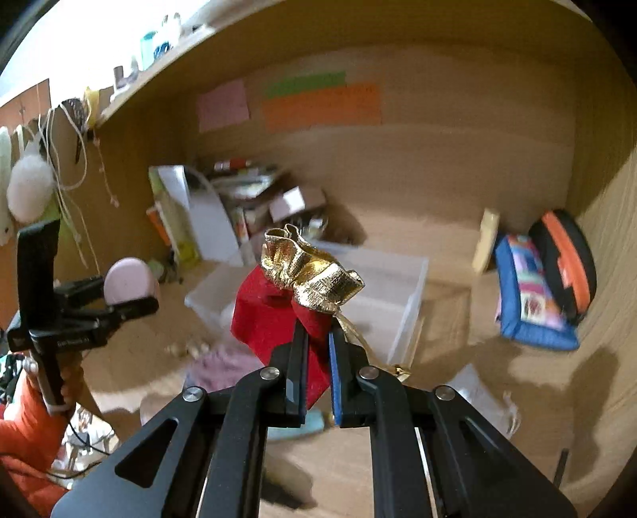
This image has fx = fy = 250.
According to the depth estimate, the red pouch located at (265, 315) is one hundred twenty-four millimetres from the camera.
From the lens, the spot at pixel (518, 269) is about two hundred thirty-one millimetres away.
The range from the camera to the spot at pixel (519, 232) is two hundred ninety-five millimetres.
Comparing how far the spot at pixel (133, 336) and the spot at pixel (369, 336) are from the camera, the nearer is the spot at pixel (369, 336).
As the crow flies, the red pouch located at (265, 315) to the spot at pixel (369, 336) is one hundred ninety-five millimetres.
